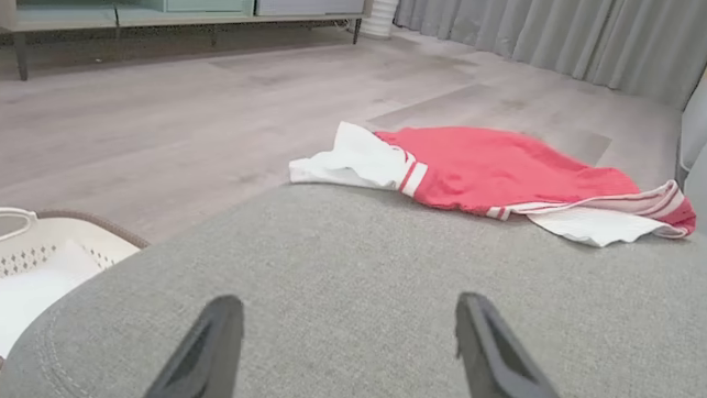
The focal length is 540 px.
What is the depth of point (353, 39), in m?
3.16
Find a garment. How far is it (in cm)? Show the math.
Pixel: (481, 170)
Edges: (334, 142), (695, 219)
Span in the image = sqrt((695 - 334)**2 + (219 - 142)**2) = 369 px
Actual span ~ 32.7 cm
Distance = focal length * actual span / span in the image = 540 * 32.7 / 369 = 47.9 cm
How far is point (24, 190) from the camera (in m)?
1.08
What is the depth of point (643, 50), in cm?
332.3
